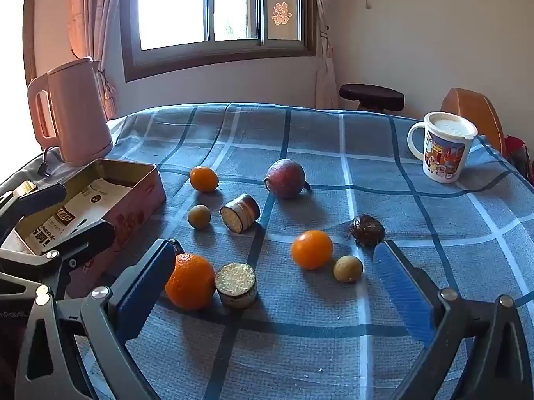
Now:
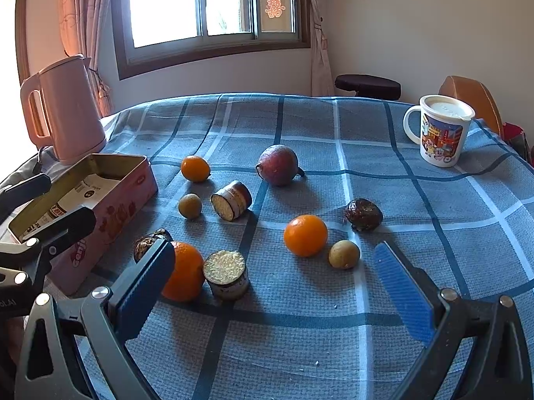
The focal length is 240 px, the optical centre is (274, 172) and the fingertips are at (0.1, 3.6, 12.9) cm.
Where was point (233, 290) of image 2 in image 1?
[243, 301]
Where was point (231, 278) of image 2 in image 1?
[241, 290]
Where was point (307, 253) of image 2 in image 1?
[312, 266]
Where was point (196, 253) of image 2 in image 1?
[208, 265]
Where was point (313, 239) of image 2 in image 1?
[319, 253]
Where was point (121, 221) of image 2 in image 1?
[129, 229]
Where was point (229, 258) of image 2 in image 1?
[239, 271]
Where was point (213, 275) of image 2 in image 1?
[225, 286]
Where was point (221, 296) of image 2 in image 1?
[230, 306]
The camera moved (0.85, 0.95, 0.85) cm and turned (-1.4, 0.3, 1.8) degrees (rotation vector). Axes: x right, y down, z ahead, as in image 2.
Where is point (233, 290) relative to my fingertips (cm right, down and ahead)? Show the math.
In image 1: (243, 301)
Lens distortion: too large to triangulate
Depth by eye ≈ 16.1 cm
Right of the camera ≈ -3.0 cm
Down from the camera ≈ 8.8 cm
Offset = (right, down, depth) - fingertips = (-3.0, 8.8, 16.1) - (0.1, 3.6, 12.9) = (-3.1, 5.2, 3.2) cm
Between the fingers? no
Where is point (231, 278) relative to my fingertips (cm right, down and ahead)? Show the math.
In image 1: (241, 290)
Lens distortion: too large to triangulate
Depth by eye ≈ 15.8 cm
Right of the camera ≈ -3.1 cm
Down from the camera ≈ 7.6 cm
Offset = (right, down, depth) - fingertips = (-3.1, 7.6, 15.8) - (0.1, 3.6, 12.9) = (-3.2, 4.0, 2.9) cm
Between the fingers? no
